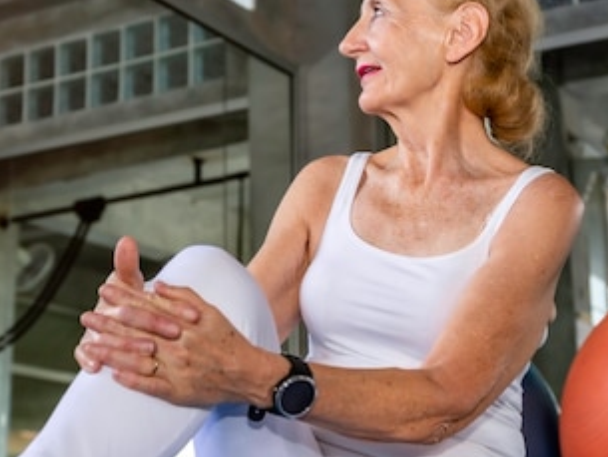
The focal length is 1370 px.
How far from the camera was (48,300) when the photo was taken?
581 centimetres

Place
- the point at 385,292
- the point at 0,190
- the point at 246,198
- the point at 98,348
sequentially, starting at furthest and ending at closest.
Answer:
the point at 246,198 > the point at 0,190 > the point at 385,292 > the point at 98,348

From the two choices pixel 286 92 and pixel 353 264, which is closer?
pixel 353 264

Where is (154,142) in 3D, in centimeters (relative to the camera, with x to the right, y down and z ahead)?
(-65, -38, 598)

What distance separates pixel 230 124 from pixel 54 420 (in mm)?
5007

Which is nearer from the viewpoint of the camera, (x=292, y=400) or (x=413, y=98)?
(x=292, y=400)

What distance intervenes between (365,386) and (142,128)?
456cm

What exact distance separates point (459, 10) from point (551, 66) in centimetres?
471

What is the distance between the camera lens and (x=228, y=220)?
20.4 feet

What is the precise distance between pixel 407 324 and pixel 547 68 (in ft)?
16.2

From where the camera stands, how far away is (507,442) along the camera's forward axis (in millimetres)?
1727

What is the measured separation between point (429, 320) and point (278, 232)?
0.26m

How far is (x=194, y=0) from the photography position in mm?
5926

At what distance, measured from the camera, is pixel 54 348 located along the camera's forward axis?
5840 millimetres

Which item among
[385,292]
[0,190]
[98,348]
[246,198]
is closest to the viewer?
[98,348]

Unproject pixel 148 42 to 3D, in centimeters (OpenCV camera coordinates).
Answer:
(-66, -78, 578)

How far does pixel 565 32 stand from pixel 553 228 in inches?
184

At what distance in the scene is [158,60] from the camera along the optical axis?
19.2 feet

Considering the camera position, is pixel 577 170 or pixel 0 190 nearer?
pixel 0 190

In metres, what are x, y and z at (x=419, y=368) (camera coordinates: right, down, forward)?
(0.13, 0.16, 1.55)

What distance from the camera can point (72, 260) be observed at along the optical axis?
5784mm

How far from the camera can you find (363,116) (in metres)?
6.54

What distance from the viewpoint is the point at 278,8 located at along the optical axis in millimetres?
6506
